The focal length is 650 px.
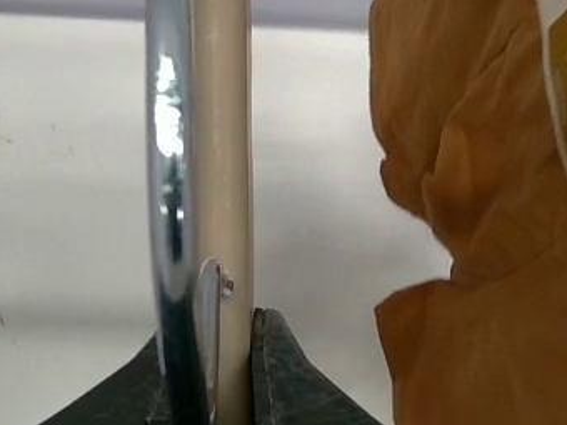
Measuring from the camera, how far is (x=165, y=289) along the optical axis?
0.247 feet

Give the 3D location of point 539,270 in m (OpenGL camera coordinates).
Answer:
(0.096, -0.022, -0.249)

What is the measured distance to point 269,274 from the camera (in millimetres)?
527

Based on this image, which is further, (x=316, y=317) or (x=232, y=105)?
(x=316, y=317)

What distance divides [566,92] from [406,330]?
0.184 meters

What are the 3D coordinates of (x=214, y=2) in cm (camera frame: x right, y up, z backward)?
(-1.3, 3.8, -11.9)

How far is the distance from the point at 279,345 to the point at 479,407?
0.202 m

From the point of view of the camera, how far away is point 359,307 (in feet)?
1.712

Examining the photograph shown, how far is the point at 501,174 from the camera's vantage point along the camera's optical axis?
0.859 feet

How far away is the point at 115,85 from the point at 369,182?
24.2cm

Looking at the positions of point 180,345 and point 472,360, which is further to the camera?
point 472,360

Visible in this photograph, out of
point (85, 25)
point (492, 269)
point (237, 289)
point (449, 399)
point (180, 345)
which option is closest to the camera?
point (180, 345)

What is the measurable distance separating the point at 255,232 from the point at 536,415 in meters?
0.319

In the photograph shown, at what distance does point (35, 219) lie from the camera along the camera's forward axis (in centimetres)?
53.3

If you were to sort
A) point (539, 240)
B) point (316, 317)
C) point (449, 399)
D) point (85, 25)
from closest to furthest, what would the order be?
point (539, 240)
point (449, 399)
point (316, 317)
point (85, 25)

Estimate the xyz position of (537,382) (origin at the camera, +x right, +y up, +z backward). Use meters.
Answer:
(0.097, -0.065, -0.249)

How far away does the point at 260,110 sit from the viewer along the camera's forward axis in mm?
586

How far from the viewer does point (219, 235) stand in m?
0.110

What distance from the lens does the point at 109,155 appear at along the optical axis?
0.559 meters

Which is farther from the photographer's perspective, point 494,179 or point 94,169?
point 94,169

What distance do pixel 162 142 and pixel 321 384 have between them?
47 mm

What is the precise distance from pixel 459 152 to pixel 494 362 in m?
0.090

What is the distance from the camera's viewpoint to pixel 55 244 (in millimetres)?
525
